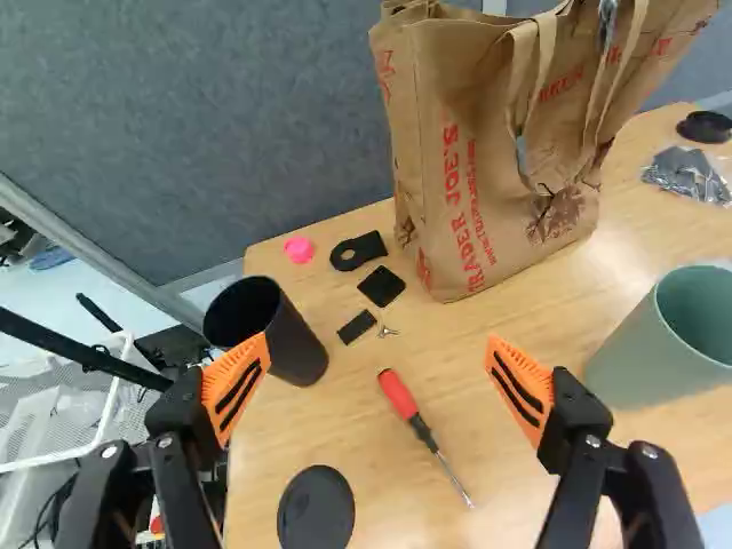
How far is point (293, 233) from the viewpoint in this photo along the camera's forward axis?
615mm

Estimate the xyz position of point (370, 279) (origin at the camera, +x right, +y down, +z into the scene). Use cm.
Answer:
(-0.9, -0.9, 48.2)

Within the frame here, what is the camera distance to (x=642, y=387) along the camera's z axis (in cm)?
24.3

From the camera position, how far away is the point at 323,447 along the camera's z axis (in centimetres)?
35.0

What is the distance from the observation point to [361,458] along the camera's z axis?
33.4 centimetres

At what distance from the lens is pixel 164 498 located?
0.283 ft

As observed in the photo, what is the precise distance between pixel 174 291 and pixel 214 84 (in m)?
0.507

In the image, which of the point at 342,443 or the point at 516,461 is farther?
the point at 342,443

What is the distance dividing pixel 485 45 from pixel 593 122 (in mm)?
181

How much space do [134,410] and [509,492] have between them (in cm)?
62.1

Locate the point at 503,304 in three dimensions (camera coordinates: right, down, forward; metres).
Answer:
(0.193, 0.030, 0.407)

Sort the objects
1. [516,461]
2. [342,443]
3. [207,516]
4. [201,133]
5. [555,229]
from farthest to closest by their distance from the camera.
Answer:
[201,133], [555,229], [342,443], [516,461], [207,516]

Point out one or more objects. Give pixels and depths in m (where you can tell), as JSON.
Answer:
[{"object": "black disc", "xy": [315, 508], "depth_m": 0.311}, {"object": "bag", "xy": [458, 159], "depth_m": 0.300}, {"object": "red screwdriver", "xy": [414, 416], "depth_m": 0.332}, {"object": "black cup", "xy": [268, 331]}, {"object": "green cup", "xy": [668, 339], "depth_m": 0.191}]

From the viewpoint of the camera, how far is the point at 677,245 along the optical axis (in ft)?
1.298

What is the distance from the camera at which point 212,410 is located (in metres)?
0.120

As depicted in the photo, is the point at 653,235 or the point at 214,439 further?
the point at 653,235

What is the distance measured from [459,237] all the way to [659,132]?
0.608 metres

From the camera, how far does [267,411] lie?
39.5 cm
